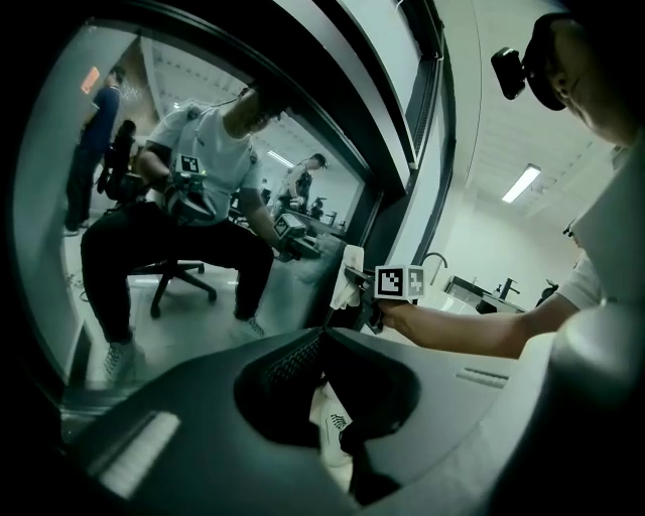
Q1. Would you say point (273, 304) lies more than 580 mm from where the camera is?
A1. Yes

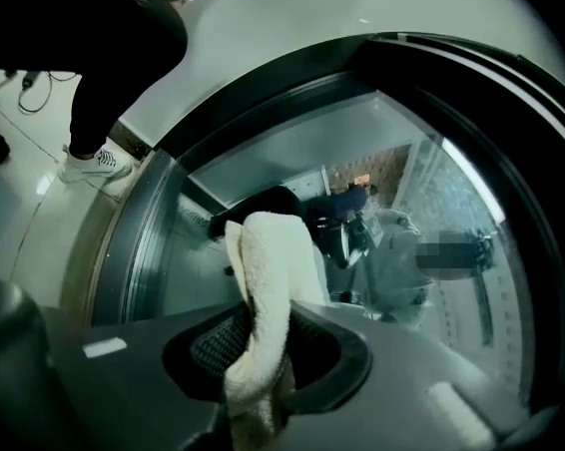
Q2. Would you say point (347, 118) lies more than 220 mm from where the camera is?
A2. Yes

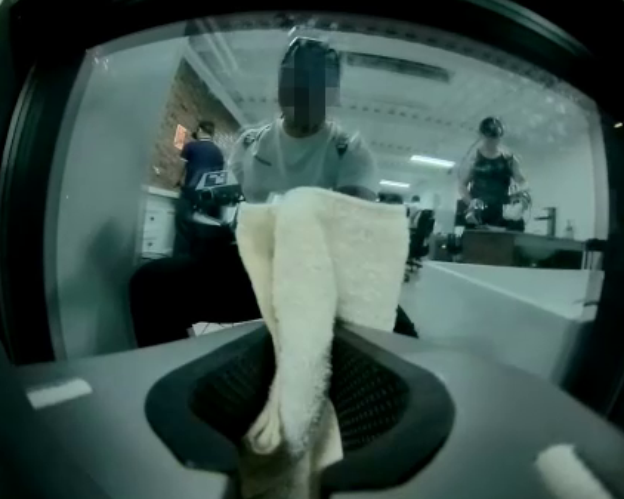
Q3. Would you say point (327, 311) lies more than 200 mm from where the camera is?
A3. No

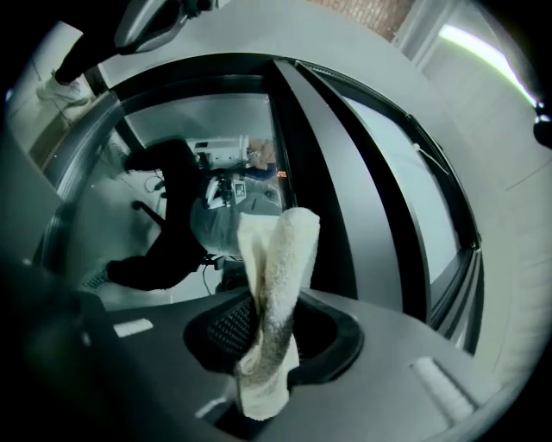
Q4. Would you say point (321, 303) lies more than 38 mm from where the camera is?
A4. Yes

